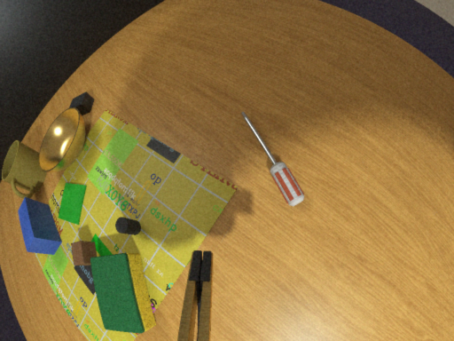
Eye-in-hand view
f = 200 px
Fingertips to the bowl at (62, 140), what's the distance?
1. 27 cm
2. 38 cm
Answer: 2
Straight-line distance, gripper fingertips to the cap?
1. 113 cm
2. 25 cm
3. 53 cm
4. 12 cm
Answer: 4
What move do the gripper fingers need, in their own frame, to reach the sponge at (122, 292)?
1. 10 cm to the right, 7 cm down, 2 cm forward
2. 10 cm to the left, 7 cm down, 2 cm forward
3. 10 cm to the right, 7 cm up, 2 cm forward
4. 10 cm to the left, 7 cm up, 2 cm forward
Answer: 2
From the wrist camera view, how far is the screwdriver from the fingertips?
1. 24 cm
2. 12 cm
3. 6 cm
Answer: 2
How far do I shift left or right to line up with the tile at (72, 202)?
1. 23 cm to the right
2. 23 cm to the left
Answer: 2
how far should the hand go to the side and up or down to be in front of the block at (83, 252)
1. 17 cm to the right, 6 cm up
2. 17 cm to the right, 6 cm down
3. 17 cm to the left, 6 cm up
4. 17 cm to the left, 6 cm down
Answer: 4
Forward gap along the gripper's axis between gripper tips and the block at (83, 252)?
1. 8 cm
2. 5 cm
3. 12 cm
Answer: 2
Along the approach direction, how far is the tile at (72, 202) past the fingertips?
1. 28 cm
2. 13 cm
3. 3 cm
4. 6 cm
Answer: 2
